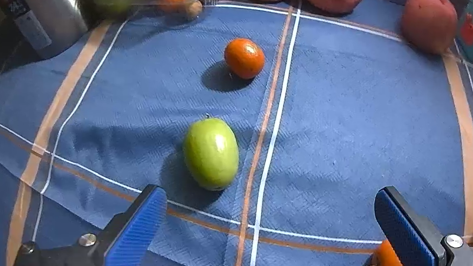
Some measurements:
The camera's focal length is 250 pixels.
[INFO] estimated depth of the green fruit @ (210, 148) (cm): 16
[INFO] the green fruit @ (210, 148) width across (cm): 4
[INFO] the small orange @ (244, 58) grip opening (cm): 4
[INFO] the green fruit @ (210, 148) ↔ the small orange @ (244, 58) distance (cm): 8
